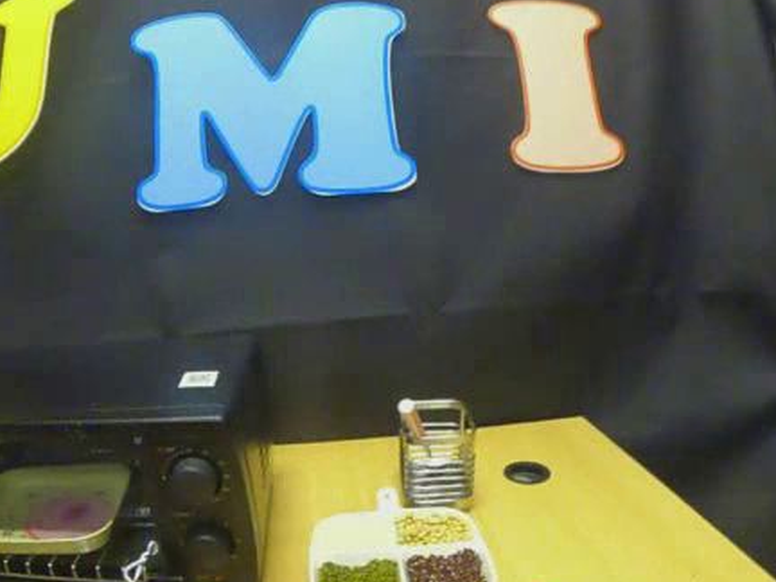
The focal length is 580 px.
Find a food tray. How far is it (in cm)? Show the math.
Pixel: (354, 536)
Edges: (309, 557), (485, 547)
Apparent span = √((485 - 309)² + (557 - 547)²) = 176 px
Actual span ≈ 16.0 cm
Distance from the camera = focal length × actual span / apparent span = 580 × 16.0 / 176 = 52.7 cm
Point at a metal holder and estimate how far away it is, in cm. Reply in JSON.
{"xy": [435, 455], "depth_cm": 58.3}
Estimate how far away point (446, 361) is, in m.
0.741
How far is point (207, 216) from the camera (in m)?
0.658
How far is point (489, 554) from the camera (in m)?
0.485
